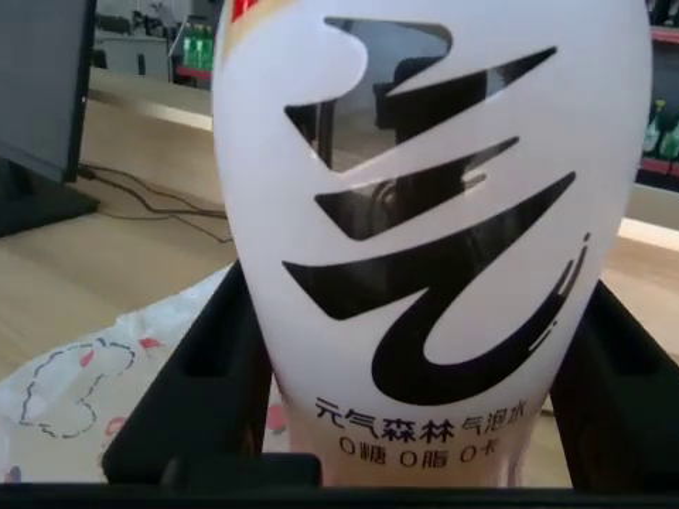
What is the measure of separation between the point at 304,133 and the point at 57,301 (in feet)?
1.687

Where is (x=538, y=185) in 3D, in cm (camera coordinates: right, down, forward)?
(2.6, -0.9, 5.9)

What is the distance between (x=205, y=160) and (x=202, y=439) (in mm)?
705

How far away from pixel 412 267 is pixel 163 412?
0.045m

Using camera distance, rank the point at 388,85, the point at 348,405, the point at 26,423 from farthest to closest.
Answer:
the point at 26,423 > the point at 348,405 > the point at 388,85

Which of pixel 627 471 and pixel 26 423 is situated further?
pixel 26 423

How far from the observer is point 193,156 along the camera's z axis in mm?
737

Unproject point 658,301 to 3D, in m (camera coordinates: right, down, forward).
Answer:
(0.326, 0.048, 0.446)

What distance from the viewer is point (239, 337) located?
0.296ft

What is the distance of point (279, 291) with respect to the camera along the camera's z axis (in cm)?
7.4

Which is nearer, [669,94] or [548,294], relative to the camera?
[548,294]

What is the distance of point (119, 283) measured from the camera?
520 millimetres

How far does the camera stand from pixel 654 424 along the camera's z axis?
6.6cm

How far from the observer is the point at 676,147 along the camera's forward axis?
1.567m

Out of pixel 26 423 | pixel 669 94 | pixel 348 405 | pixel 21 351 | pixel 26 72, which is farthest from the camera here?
pixel 669 94

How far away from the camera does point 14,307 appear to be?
0.473m

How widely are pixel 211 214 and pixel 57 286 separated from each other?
0.784 feet

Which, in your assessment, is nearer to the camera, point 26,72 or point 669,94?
point 26,72

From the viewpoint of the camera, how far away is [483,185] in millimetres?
59

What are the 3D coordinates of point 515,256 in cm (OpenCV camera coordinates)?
(2.5, 0.0, 6.4)

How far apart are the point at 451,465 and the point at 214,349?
0.050m

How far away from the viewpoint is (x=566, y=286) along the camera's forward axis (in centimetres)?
6.9

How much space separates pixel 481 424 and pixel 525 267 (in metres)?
0.032
